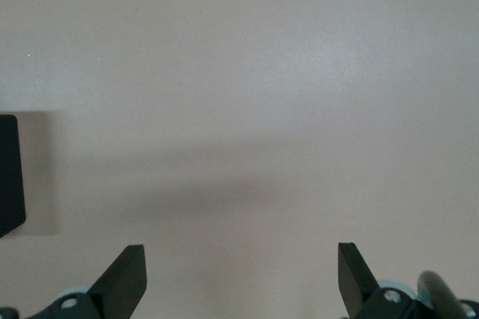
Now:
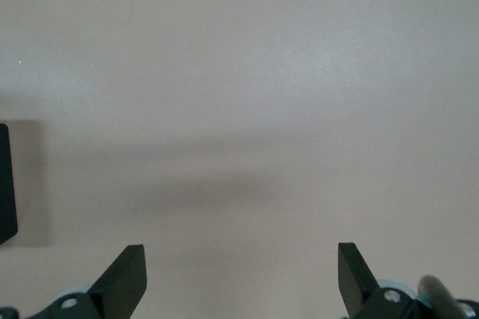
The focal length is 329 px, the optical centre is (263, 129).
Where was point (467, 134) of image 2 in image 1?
[462, 124]
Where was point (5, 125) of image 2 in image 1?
[14, 117]
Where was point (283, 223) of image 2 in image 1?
[284, 212]
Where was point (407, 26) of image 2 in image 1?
[403, 19]
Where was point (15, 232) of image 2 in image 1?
[23, 220]
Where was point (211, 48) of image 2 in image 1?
[214, 41]
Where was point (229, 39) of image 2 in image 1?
[231, 32]
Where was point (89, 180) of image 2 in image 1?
[95, 170]
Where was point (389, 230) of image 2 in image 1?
[387, 218]
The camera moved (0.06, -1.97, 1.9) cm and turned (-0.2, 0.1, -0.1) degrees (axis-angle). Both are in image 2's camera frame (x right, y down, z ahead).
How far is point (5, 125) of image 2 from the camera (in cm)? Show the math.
Match in image 1: (14, 117)
Lens distortion: small
Without the rotation = (14, 117) rotated by (0.2, -0.1, 0.1) degrees = (13, 115)
Shift in y = 115 - 125 = -10 px
Pixels from centre = 115 - 129 = -14 px
Depth = (focal length * move down - pixels from centre * move ahead) / shift = (329 * (-1.97) - (-14) * 1.9) / (-10) = (-648.13 - (-26.6)) / (-10) = -621.53 / (-10) = 62.2 cm
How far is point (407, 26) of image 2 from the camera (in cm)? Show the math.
Match in image 1: (403, 19)
Lens distortion: small
Without the rotation = (403, 19) rotated by (0.2, -0.1, 0.1) degrees = (403, 18)
Shift in y = 18 - 26 = -8 px, too small to triangulate
Estimated depth ≈ 57.5 cm
